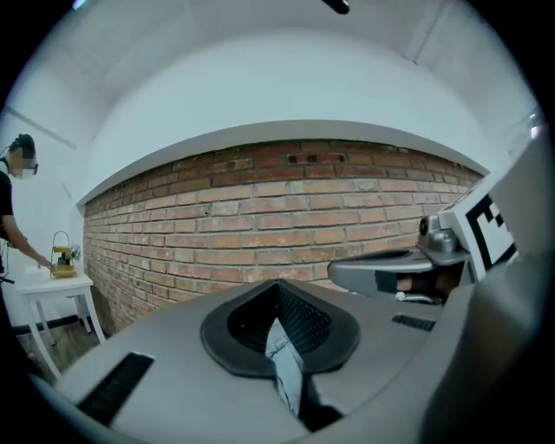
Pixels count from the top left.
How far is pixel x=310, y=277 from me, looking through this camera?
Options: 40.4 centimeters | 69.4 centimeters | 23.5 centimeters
40.4 centimeters
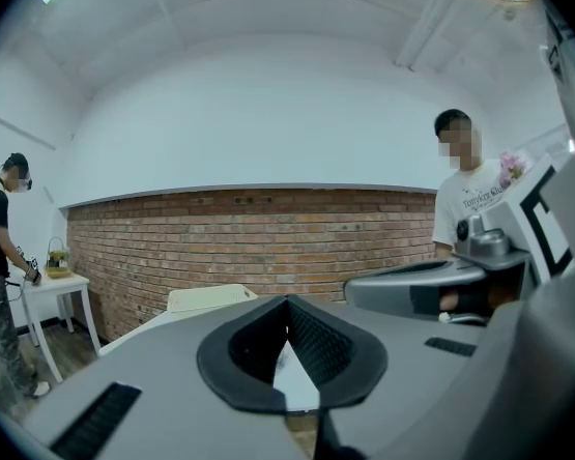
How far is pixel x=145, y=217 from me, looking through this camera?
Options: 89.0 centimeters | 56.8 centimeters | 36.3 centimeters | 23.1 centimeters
89.0 centimeters
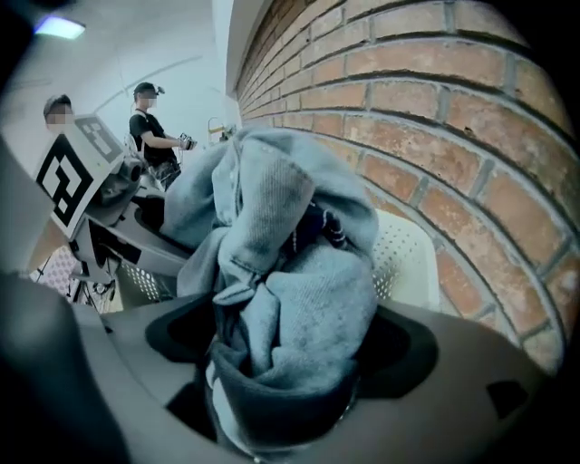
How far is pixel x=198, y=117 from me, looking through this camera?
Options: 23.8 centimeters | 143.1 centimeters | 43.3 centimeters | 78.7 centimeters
143.1 centimeters
